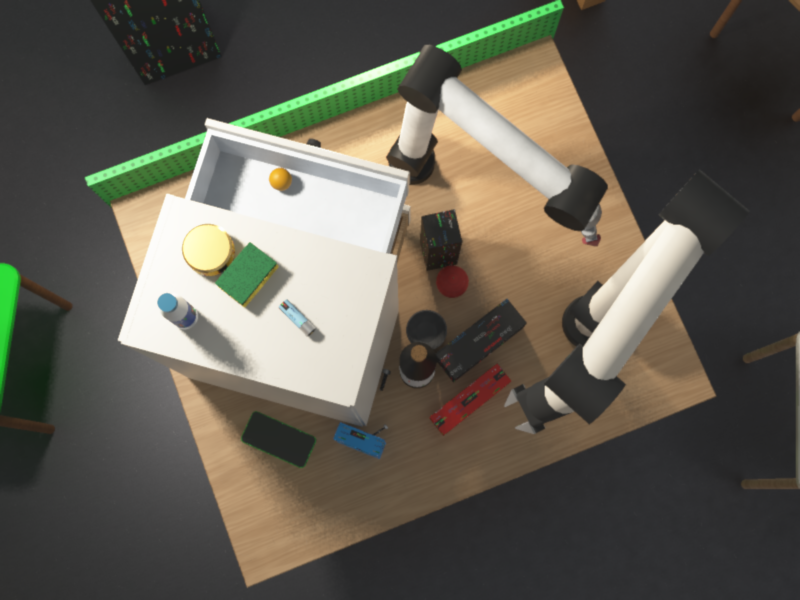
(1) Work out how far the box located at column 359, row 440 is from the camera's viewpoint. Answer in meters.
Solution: About 1.99 meters
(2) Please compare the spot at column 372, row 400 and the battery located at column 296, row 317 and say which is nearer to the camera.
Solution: The battery located at column 296, row 317
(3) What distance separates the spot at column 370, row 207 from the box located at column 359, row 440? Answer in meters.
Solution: About 0.48 meters
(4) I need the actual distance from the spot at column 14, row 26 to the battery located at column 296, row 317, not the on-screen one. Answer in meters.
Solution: About 2.15 meters
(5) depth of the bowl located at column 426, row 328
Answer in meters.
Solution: About 2.20 meters
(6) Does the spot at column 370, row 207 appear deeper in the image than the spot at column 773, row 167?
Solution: No
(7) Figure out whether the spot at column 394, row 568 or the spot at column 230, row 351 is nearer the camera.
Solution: The spot at column 230, row 351
